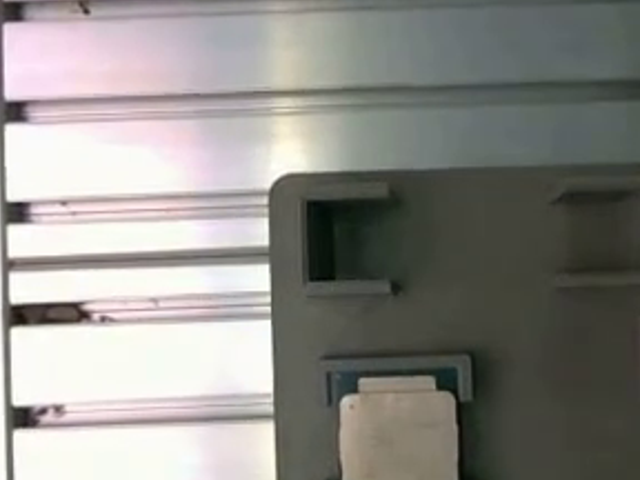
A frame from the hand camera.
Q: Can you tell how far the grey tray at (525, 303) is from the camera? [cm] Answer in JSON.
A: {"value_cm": 32.9}
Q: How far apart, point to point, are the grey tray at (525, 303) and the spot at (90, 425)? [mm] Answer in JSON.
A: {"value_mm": 174}
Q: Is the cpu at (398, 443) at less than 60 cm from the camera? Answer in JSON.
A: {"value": true}
